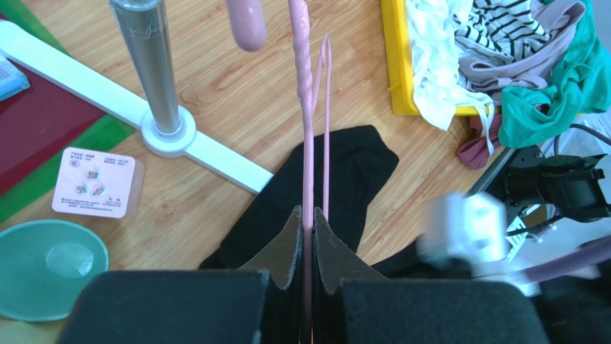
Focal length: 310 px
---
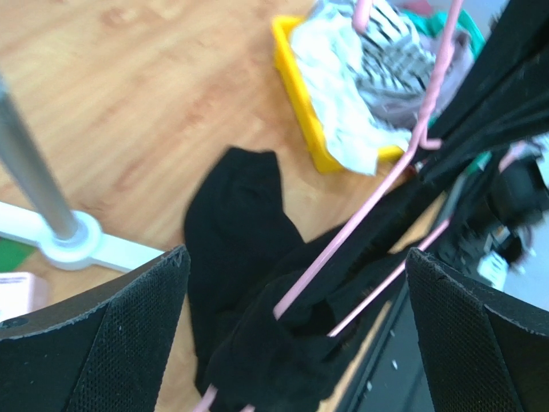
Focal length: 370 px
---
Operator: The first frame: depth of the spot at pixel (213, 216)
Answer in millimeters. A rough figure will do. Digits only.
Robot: 376
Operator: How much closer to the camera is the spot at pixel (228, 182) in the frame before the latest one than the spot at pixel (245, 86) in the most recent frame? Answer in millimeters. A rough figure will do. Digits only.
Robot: 174
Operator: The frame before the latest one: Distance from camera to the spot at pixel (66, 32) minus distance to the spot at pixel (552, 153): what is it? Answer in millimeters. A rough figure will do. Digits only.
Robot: -217
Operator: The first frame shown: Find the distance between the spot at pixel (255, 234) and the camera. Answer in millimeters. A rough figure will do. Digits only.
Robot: 368
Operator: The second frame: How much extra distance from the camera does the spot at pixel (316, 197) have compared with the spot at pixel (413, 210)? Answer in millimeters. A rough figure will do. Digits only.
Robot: 320
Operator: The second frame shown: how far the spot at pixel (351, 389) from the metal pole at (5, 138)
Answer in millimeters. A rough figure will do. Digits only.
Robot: 412
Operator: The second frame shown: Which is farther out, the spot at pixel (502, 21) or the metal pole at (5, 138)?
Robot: metal pole at (5, 138)
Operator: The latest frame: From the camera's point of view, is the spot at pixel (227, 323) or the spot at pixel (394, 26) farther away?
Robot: spot at pixel (394, 26)
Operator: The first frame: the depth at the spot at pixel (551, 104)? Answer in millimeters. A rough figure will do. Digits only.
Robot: 466
